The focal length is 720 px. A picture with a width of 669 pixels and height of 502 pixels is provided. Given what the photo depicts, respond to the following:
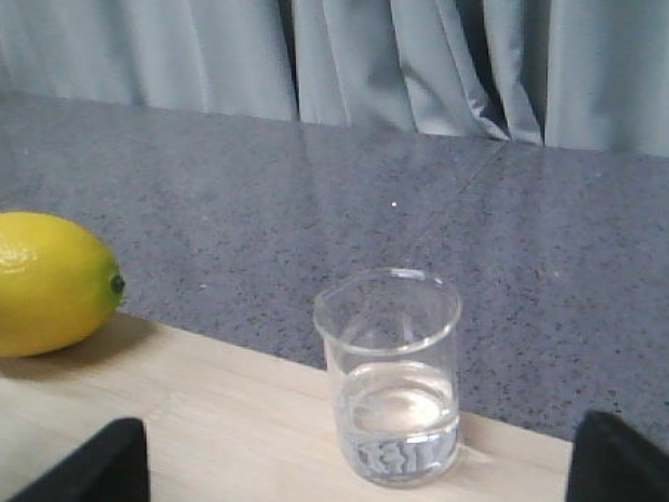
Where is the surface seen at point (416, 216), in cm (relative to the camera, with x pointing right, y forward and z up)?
(5.4, 47.6, 2.2)

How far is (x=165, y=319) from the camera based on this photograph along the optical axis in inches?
15.61

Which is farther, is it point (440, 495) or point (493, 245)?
point (493, 245)

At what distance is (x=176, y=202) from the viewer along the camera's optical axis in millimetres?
539

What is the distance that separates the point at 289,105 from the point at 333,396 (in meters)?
0.473

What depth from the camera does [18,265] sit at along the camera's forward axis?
0.307 m

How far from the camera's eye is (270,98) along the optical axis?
68.4 cm

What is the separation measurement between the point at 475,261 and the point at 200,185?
0.793 feet

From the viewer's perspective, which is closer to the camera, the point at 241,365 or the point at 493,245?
the point at 241,365

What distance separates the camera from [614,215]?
0.449 metres

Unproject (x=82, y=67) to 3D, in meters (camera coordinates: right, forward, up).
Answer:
(-0.267, 0.794, 0.194)

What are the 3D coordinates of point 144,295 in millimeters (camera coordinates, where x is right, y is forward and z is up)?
(-109, 422, -26)

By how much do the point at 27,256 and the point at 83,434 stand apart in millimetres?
78

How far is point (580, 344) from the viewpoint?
0.338m

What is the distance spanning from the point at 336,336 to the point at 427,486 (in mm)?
62

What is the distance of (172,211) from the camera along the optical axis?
526 millimetres

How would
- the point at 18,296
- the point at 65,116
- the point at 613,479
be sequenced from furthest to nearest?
the point at 65,116
the point at 18,296
the point at 613,479

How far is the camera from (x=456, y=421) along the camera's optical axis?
0.254m

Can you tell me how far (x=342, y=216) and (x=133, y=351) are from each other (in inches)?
7.57

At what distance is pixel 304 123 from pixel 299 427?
429mm

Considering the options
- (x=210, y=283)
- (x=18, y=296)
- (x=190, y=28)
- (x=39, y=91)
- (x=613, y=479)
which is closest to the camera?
(x=613, y=479)

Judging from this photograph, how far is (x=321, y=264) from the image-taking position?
17.03 inches

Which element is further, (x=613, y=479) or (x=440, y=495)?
(x=440, y=495)
